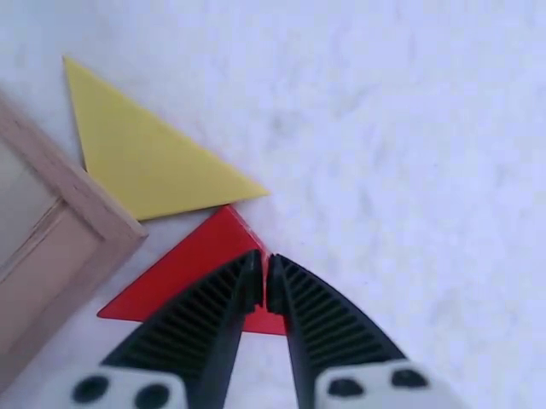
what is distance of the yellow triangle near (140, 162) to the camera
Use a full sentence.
In this image, the depth of the yellow triangle near (140, 162) is roughly 15.2 cm.
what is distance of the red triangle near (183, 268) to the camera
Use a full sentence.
In this image, the depth of the red triangle near (183, 268) is roughly 15.2 cm.
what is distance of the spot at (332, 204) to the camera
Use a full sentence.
In this image, the depth of the spot at (332, 204) is roughly 15.6 cm.
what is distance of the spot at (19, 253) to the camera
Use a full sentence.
In this image, the depth of the spot at (19, 253) is roughly 15.9 cm.
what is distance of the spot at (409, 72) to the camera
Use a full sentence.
In this image, the depth of the spot at (409, 72) is roughly 15.2 cm.
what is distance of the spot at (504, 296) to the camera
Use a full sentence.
In this image, the depth of the spot at (504, 296) is roughly 15.5 cm.
